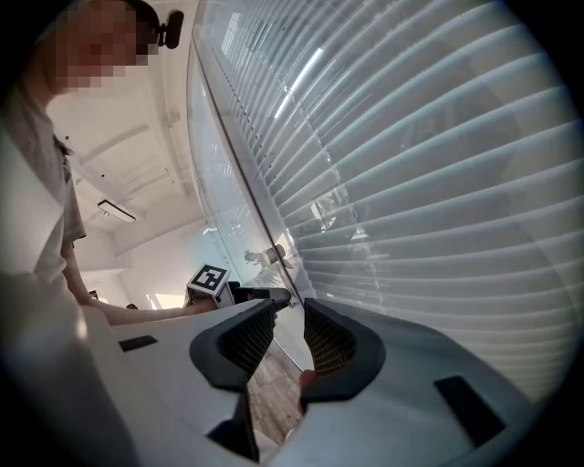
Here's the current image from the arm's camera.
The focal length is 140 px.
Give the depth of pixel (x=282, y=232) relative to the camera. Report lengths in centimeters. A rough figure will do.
Looks like 27 cm.
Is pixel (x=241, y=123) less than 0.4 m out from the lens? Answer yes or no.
Yes.
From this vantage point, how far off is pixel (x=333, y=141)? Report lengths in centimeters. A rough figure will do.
Maybe 12 cm.
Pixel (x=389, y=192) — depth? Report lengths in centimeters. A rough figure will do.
10 cm.
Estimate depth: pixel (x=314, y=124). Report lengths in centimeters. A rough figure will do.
Roughly 13 cm.
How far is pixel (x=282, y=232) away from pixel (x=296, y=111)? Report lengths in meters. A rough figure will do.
Around 0.20 m.
